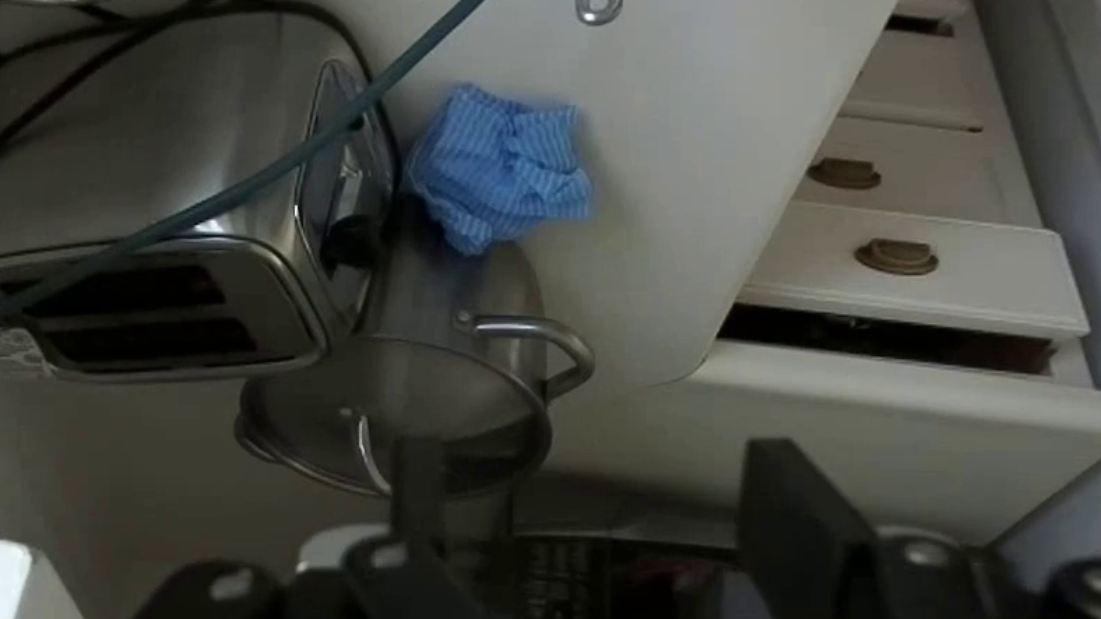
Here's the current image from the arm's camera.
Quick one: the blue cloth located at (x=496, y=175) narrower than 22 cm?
yes

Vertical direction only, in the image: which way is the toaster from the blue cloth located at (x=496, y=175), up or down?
down

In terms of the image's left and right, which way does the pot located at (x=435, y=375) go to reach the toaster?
left

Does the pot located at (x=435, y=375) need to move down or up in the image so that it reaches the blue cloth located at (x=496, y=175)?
up

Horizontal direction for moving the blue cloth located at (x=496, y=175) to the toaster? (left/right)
left

